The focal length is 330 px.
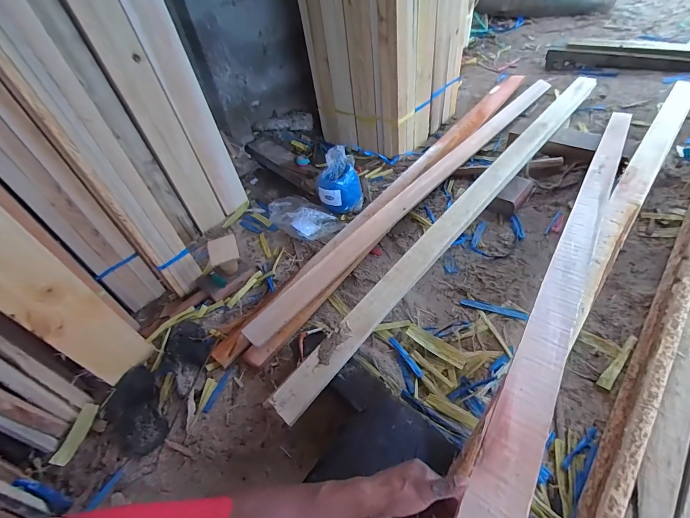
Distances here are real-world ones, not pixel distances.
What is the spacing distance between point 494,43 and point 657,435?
2.42m

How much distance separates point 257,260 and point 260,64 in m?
1.03

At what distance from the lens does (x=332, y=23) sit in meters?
1.32

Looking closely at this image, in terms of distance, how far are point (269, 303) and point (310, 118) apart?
1.20m

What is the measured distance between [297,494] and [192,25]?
153.5 centimetres

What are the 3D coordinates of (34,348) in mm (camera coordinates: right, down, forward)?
(-787, 226, 831)

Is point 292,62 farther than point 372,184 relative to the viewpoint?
Yes

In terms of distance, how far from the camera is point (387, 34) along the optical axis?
1.19 m

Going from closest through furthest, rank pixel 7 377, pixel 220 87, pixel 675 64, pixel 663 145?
pixel 7 377
pixel 663 145
pixel 220 87
pixel 675 64

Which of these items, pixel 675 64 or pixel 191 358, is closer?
pixel 191 358

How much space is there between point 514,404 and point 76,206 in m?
1.12

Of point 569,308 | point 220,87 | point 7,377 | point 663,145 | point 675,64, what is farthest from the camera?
point 675,64

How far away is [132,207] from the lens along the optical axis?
89.2 cm

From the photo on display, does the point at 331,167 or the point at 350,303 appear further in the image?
the point at 331,167

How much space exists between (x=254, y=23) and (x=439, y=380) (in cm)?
169.0

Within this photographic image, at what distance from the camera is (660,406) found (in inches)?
28.40

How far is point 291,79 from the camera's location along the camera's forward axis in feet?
6.11

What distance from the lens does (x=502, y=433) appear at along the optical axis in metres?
0.47

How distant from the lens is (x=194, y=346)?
1.01 m

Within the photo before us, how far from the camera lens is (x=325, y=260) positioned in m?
1.08

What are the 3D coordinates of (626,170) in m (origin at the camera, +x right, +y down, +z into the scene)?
(0.903, -0.284, 1.053)

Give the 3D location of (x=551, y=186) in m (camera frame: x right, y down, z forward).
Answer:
(0.813, -0.285, 1.295)

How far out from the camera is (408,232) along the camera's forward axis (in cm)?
123.1
